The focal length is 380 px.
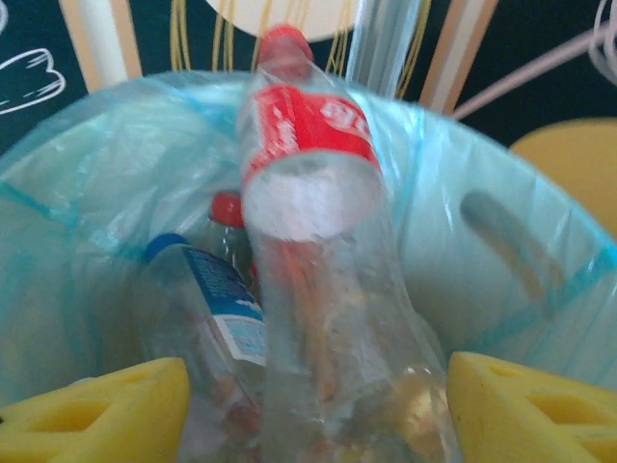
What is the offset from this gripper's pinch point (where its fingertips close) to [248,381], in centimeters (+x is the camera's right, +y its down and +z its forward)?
(-2.5, 2.0, 5.0)

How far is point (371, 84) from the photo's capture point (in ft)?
1.335

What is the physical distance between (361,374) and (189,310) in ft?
0.294

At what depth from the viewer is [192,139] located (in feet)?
0.724

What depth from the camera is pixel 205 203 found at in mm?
257

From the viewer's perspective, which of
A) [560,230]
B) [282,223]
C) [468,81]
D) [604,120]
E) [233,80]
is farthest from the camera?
[468,81]

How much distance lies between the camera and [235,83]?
8.68 inches

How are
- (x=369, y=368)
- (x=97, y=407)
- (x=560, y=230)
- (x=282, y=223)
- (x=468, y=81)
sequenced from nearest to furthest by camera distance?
1. (x=97, y=407)
2. (x=369, y=368)
3. (x=282, y=223)
4. (x=560, y=230)
5. (x=468, y=81)

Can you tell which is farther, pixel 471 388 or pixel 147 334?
pixel 147 334

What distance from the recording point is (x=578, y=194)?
284 millimetres

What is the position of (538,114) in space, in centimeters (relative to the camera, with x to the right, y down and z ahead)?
(17.8, -9.4, 29.2)

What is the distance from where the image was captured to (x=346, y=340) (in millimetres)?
130

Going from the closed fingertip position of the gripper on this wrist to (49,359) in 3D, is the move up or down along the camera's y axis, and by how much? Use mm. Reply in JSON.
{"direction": "down", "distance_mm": 22}

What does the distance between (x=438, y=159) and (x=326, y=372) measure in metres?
0.159

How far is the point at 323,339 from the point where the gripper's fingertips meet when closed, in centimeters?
3.9

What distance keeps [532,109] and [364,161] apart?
0.695 ft

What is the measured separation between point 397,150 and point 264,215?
0.129 meters

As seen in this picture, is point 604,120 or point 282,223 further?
point 604,120

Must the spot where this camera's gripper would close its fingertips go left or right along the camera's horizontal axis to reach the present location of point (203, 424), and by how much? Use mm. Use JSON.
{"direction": "left", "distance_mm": 40}

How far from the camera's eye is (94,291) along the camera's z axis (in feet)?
0.665

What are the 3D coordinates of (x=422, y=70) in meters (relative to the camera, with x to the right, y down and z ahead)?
(0.113, -0.162, 0.372)

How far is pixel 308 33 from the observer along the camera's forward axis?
0.361 metres

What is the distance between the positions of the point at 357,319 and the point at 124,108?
6.22 inches

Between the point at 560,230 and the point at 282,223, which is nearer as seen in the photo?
the point at 282,223

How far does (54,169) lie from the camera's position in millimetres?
174

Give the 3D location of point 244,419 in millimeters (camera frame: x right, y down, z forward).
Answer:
(-23, 65, 135)

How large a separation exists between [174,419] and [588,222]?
0.186m
